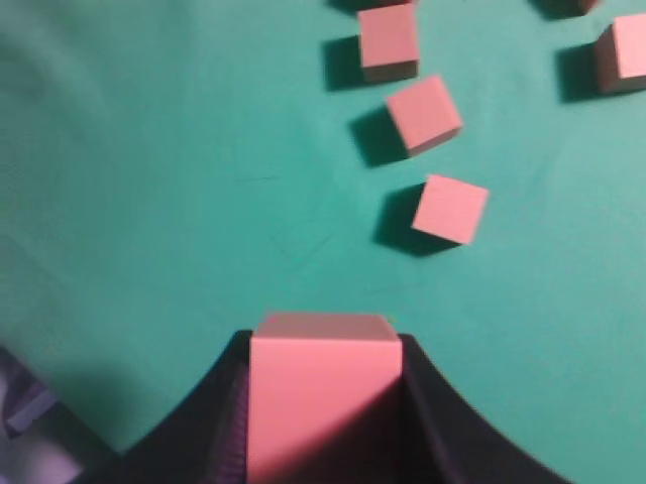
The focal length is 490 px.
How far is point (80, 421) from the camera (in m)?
0.33
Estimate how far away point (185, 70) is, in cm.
31.6
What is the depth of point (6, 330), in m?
0.34
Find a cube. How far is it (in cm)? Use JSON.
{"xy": [451, 204], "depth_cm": 25.4}
